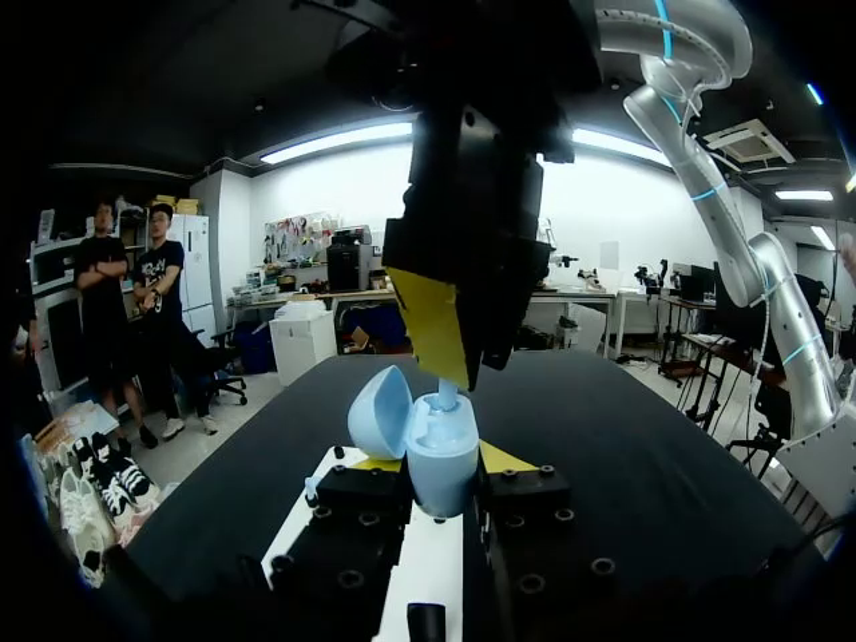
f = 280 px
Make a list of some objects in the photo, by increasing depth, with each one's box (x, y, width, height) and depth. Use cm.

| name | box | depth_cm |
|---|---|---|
| black office chair | [206, 329, 41, 76] | 180.8 |
| white cabinet | [270, 312, 67, 73] | 202.0 |
| black coffee machine | [326, 226, 47, 66] | 252.5 |

